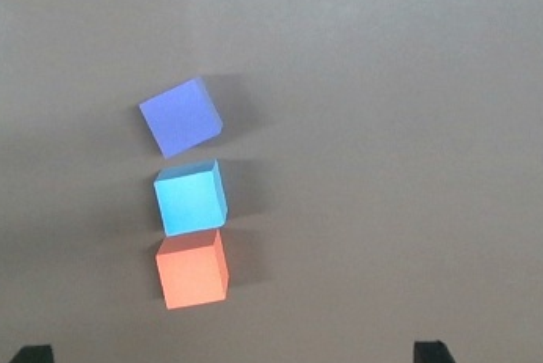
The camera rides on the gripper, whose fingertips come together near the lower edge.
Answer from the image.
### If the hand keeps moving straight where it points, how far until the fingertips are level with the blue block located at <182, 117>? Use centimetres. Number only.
43.7

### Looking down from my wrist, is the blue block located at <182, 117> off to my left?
Yes

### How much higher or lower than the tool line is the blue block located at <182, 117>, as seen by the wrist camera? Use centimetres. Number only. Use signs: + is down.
-2.3

